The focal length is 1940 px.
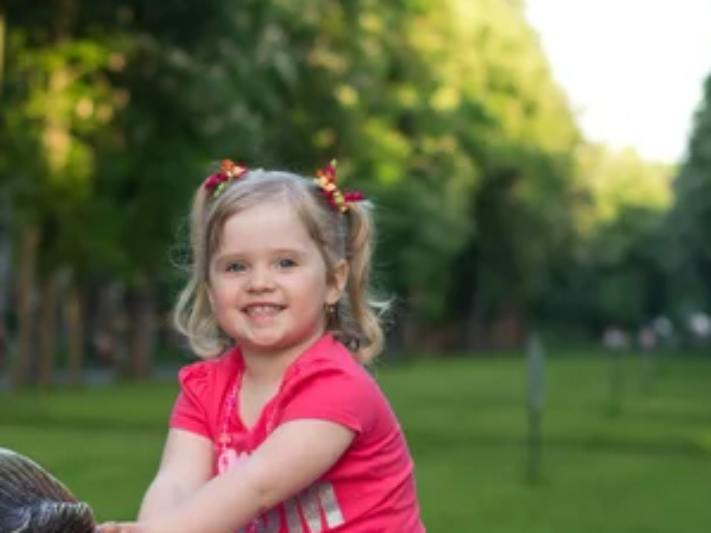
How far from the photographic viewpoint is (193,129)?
132ft

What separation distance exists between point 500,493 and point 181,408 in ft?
51.1

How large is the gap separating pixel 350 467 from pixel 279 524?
174 millimetres

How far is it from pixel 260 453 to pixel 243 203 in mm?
468

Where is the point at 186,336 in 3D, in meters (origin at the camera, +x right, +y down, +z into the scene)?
(-0.33, 0.14, 3.79)

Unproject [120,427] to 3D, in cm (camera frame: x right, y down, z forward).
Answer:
(-358, 244, 2945)

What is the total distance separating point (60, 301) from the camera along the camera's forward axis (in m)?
63.8

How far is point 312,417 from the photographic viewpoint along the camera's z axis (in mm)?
3533

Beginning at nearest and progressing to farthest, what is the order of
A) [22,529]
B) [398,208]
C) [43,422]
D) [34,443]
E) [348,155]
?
[22,529], [34,443], [43,422], [348,155], [398,208]

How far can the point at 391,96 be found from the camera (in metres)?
58.7

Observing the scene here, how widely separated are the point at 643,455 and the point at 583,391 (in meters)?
25.9

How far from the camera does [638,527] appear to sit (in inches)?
636

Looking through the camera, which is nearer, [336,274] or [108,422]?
[336,274]

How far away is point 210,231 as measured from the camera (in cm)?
366

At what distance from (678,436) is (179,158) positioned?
1569cm

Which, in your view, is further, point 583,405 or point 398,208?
point 398,208

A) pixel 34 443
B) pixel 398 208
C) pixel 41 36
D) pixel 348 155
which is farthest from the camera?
pixel 398 208

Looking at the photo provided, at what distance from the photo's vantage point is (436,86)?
62804mm

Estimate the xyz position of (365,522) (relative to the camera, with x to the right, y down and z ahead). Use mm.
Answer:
(18, 482, 3661)

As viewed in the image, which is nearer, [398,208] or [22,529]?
[22,529]

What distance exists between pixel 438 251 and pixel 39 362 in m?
32.4

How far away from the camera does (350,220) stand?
3.74m

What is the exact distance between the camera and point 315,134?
50215mm
